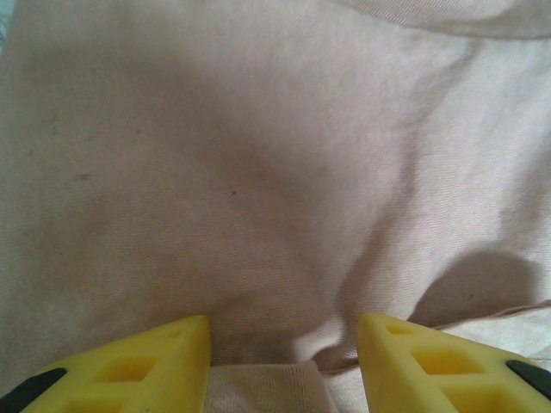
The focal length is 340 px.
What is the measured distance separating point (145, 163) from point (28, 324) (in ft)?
0.171

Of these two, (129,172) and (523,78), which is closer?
(129,172)

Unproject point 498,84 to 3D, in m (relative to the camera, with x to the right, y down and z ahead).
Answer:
(0.079, -0.044, 0.120)

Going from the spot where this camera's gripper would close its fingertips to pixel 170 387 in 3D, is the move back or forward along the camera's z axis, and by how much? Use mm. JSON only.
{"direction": "back", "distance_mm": 31}

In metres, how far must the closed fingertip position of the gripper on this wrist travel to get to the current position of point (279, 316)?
0.010

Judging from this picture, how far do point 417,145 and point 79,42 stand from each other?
0.104 metres

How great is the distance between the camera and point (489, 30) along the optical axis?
11.7 centimetres

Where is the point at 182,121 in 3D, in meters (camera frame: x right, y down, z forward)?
(-0.027, -0.024, 0.093)

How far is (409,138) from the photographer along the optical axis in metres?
0.112

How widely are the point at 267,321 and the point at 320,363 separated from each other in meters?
0.024

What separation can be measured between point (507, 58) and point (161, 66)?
11.9 cm

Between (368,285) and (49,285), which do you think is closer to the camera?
(49,285)

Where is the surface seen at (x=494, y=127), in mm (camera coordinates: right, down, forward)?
(78, -29, 120)

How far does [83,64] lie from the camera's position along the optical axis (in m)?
0.086

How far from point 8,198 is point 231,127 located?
60 millimetres

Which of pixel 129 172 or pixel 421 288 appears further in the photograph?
pixel 421 288

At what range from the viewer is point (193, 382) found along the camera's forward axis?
0.253 ft

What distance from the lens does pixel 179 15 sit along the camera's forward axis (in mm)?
92

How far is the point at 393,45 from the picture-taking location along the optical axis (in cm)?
10.8

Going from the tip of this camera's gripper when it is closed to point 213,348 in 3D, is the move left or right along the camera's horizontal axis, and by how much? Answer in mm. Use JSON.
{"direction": "left", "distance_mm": 21}

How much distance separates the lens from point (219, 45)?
0.310ft

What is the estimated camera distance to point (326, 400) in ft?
0.326

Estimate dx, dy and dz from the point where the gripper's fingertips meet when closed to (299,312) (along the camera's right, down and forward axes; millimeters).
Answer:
(5, -1, 12)

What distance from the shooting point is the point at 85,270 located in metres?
0.090

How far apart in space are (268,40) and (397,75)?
0.044 meters
